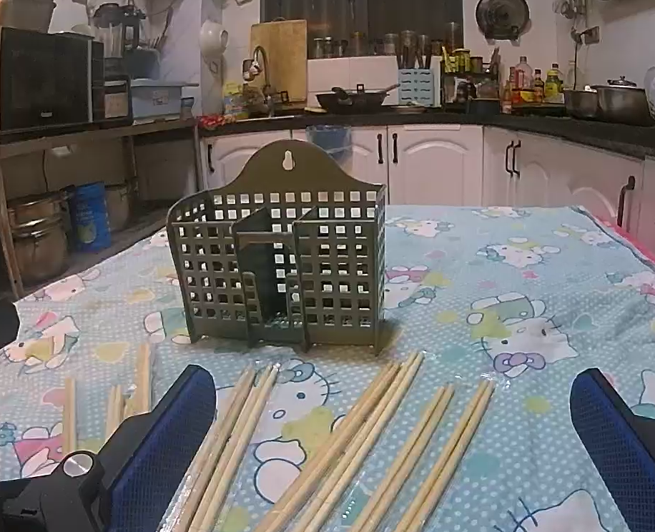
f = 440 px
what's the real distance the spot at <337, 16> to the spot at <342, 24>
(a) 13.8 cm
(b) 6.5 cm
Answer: b
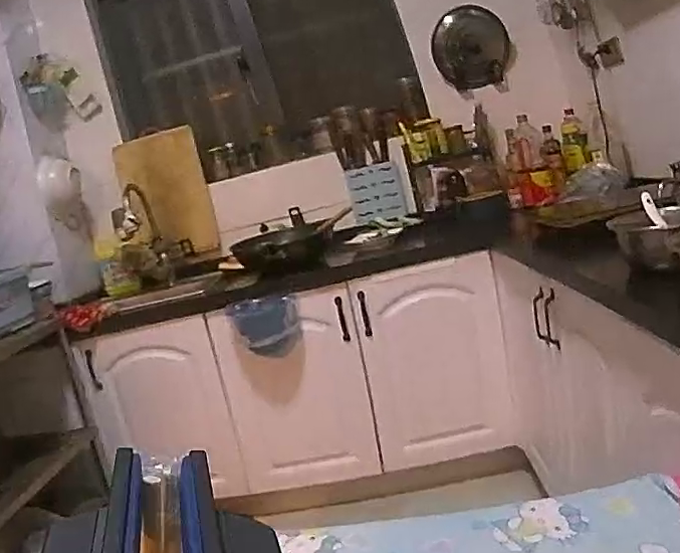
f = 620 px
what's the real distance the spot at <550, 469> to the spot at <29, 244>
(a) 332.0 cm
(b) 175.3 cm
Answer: b
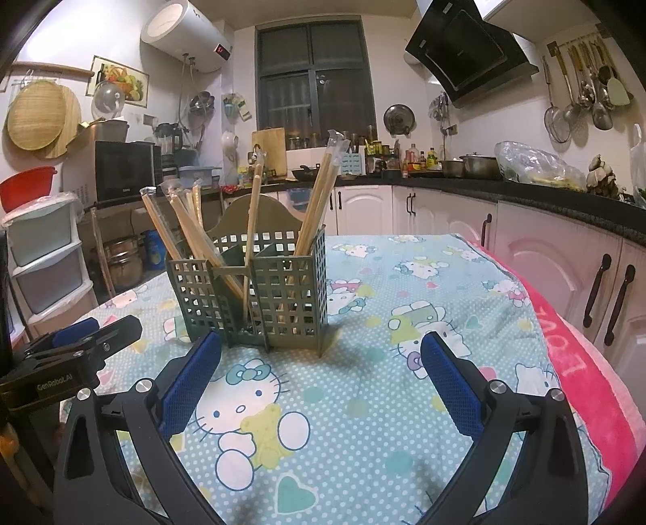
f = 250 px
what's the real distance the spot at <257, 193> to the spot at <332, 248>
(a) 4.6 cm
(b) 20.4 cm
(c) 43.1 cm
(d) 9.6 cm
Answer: c
